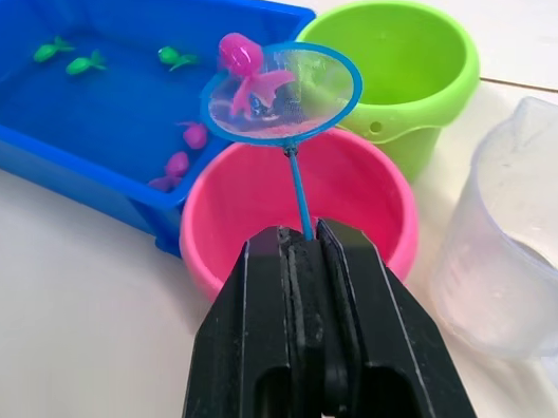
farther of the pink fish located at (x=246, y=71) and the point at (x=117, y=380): The point at (x=117, y=380)
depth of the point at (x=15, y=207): 13.5 inches
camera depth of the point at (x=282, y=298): 2.5 inches
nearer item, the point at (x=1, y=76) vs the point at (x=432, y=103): The point at (x=432, y=103)
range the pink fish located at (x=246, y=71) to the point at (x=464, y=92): 4.7 inches
